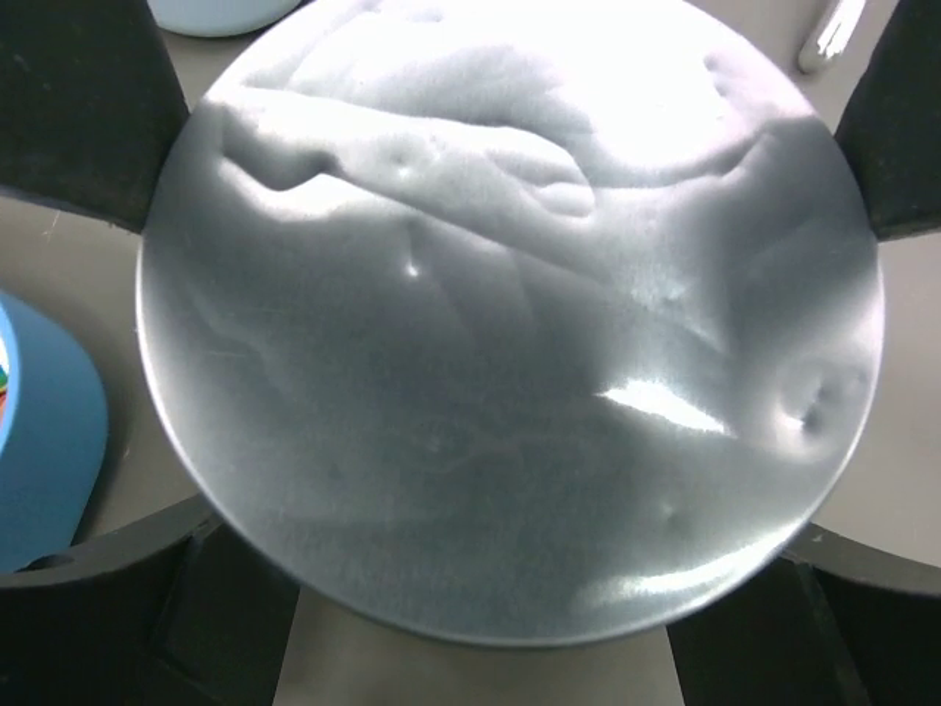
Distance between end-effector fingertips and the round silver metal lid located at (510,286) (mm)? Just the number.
91

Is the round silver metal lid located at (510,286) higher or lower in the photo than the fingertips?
higher

